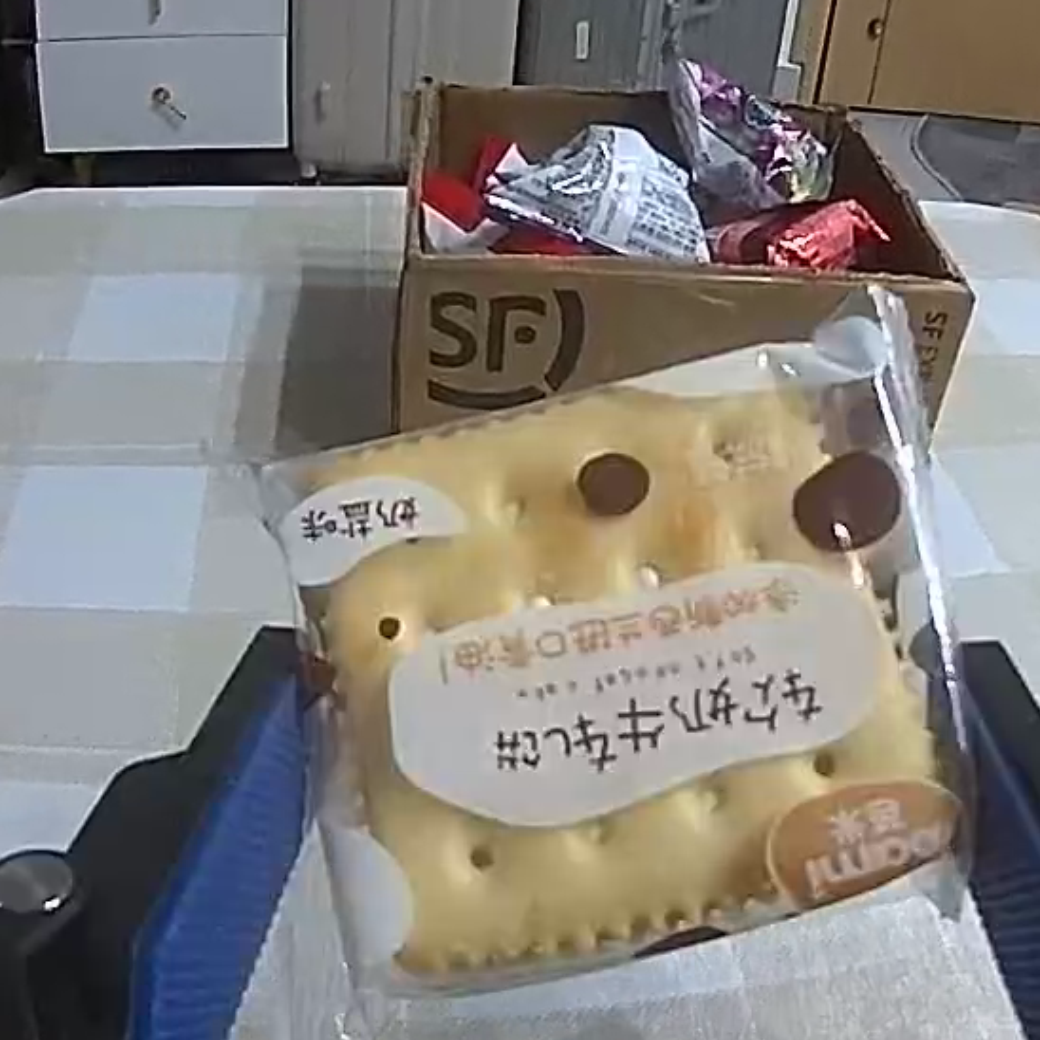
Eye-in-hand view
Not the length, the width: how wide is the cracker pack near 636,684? 2.5 inches
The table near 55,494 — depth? 18.9 inches
